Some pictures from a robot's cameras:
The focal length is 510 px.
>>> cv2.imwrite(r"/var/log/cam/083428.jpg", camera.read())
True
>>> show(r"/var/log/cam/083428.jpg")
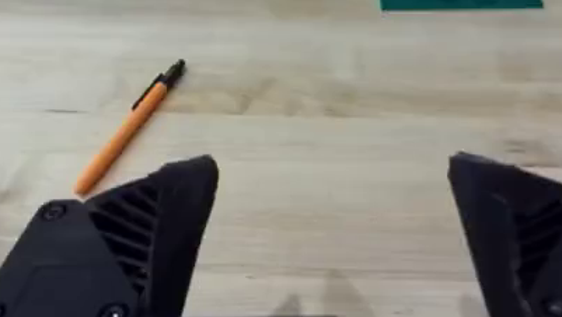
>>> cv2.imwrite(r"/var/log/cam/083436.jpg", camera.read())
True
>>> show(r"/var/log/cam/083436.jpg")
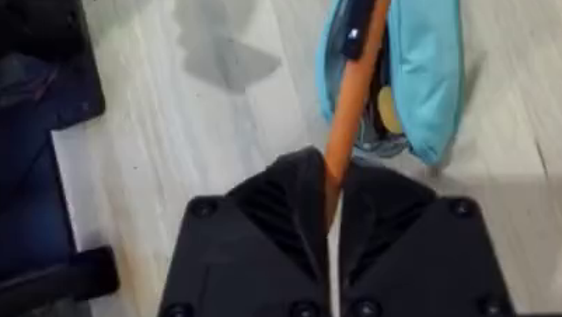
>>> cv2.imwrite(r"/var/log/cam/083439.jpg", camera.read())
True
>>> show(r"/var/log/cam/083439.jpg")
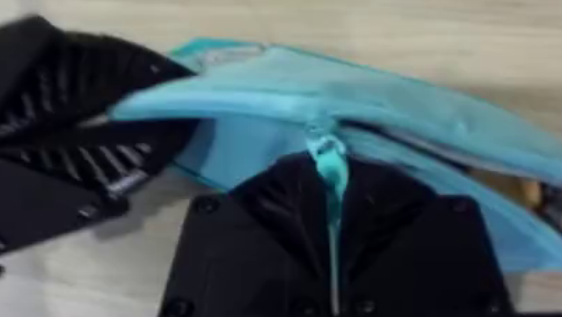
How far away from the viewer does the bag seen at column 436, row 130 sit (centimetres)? Looks like 19.8 cm.
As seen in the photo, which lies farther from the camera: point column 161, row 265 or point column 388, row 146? Point column 161, row 265 sits farther back.
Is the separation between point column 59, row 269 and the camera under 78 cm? yes
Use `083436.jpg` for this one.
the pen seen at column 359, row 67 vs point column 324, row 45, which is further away Point column 324, row 45 is more distant.
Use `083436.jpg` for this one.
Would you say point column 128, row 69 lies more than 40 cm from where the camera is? yes
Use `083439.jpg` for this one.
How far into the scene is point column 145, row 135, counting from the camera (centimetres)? Its depth is about 22.2 cm.
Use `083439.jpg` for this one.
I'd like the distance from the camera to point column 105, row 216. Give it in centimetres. 21.1 cm, roughly.
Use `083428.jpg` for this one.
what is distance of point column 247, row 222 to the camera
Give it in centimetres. Depth: 35.5 cm.
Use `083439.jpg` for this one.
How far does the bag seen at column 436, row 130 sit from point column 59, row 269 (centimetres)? Around 25.8 cm.
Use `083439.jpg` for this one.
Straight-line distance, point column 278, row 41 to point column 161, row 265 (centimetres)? I'd say 15.1 cm.
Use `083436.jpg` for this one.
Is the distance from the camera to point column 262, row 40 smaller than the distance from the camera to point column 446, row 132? no
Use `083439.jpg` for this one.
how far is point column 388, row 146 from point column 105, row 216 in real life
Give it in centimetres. My estimate is 11.5 cm.
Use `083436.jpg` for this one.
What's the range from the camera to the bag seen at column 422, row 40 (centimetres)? About 34.9 cm from the camera.
